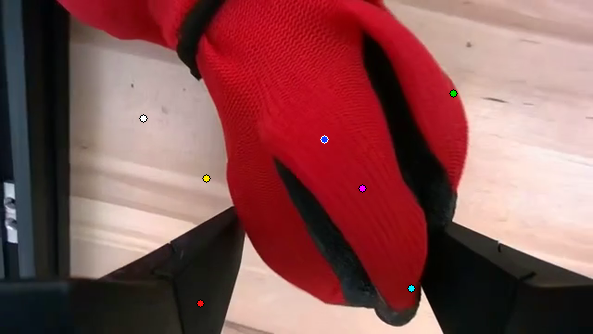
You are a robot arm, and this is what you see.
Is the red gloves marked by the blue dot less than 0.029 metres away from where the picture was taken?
No.

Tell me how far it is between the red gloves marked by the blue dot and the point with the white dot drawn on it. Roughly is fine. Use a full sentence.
The point with the white dot drawn on it lies at a distance from the red gloves marked by the blue dot of about 0.10 metres.

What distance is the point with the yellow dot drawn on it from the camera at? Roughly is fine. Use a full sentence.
The point with the yellow dot drawn on it lies at roughly 0.13 metres from the camera.

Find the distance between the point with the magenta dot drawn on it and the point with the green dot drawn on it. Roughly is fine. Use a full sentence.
The real-world distance between the point with the magenta dot drawn on it and the point with the green dot drawn on it is approximately 0.03 metres.

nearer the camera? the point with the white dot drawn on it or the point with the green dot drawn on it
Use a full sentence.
Of the point with the white dot drawn on it and the point with the green dot drawn on it, the lower depth value goes to the point with the green dot drawn on it.

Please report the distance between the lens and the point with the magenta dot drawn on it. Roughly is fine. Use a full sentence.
In camera coordinates, the point with the magenta dot drawn on it has a depth of 0.07 metres.

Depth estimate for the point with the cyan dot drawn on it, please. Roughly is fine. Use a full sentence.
The point with the cyan dot drawn on it sits 0.08 metres from the camera.

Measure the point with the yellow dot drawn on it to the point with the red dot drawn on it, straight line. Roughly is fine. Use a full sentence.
The point with the yellow dot drawn on it and the point with the red dot drawn on it are 0.07 metres apart.

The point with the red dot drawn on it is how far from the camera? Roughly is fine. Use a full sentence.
The point with the red dot drawn on it appears at a camera distance of 0.07 metres.

